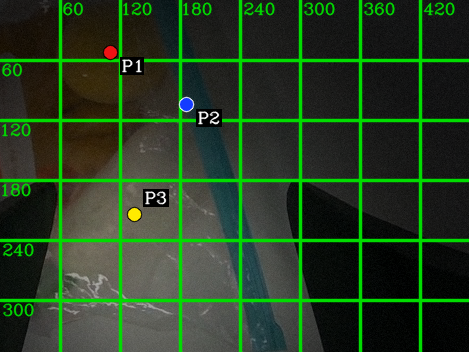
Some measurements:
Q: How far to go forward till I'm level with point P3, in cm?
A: 2.6 centimetres
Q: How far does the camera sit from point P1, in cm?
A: 22.5 centimetres
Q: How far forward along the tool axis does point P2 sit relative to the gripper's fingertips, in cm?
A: 6.5 centimetres
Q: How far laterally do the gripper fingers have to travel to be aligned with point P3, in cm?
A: Left by 1.9 centimetres
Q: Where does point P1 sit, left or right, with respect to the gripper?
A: Left
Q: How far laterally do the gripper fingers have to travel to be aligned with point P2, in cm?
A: Right by 0.8 centimetres
